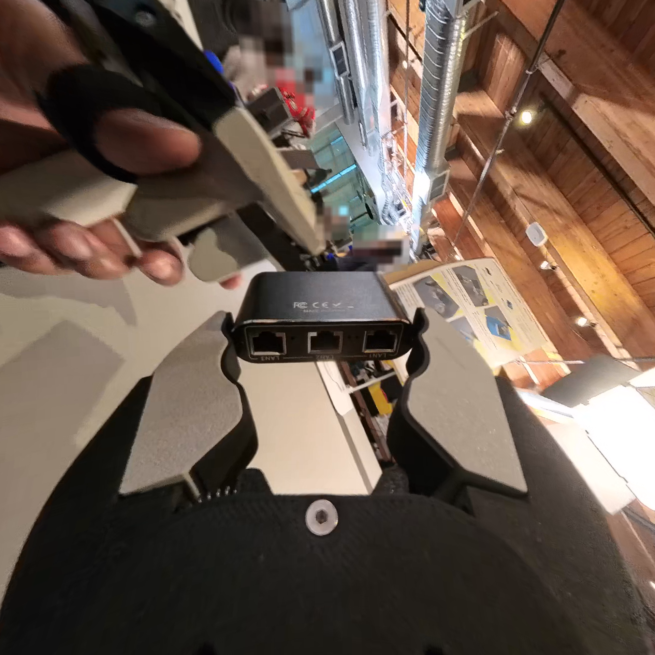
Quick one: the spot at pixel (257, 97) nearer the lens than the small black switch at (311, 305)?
No
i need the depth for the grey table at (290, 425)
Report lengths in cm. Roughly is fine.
Around 36 cm
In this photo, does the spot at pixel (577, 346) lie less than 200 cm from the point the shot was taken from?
No
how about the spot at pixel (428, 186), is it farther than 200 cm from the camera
Yes
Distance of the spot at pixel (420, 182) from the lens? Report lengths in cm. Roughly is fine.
Around 450 cm
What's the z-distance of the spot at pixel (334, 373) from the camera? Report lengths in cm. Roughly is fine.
Around 66 cm
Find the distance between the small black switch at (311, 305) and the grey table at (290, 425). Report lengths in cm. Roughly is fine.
Around 28 cm
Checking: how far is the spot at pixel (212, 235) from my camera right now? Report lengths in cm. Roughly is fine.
Around 17 cm
